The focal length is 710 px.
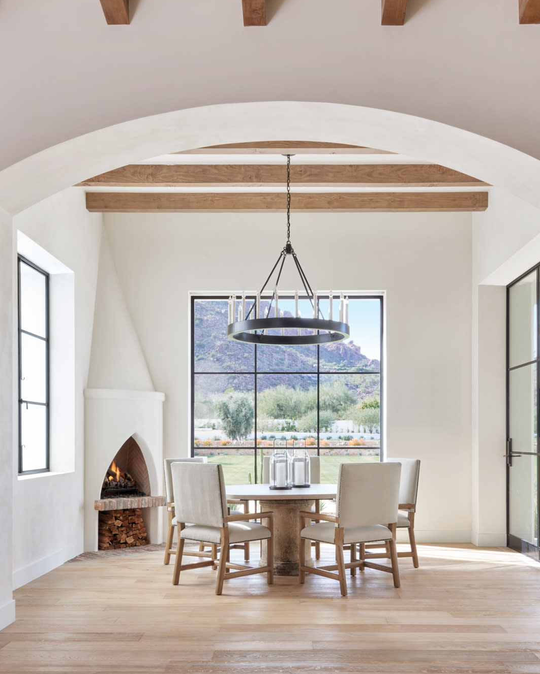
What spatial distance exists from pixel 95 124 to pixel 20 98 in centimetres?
44

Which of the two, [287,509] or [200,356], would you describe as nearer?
[287,509]

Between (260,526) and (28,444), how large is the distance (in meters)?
2.15

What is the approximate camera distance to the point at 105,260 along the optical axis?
24.6 ft

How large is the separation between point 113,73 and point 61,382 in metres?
3.40

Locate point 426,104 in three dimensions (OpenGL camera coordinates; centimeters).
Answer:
(83, 123, -376)

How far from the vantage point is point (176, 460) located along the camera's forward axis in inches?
251

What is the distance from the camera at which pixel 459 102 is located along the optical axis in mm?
3761

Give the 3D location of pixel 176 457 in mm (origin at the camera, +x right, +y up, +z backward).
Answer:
(-938, -1217, -7198)

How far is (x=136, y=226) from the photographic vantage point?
7623 millimetres

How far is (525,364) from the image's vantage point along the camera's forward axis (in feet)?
21.6

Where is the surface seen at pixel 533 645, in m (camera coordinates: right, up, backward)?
(1.40, -1.64, -3.77)

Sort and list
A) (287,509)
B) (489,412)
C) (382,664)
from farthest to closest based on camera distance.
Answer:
(489,412)
(287,509)
(382,664)

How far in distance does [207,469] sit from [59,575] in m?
1.61

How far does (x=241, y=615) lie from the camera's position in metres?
4.39

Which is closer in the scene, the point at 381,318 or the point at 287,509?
the point at 287,509

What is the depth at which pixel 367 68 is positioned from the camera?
3.77 meters

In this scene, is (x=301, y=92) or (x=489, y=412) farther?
(x=489, y=412)

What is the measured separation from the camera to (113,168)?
14.2 ft

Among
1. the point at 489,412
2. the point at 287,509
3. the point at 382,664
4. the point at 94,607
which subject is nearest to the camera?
the point at 382,664

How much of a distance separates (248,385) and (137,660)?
14.5 ft

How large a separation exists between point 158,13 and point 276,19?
0.64 meters

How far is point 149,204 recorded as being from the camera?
7.03 metres
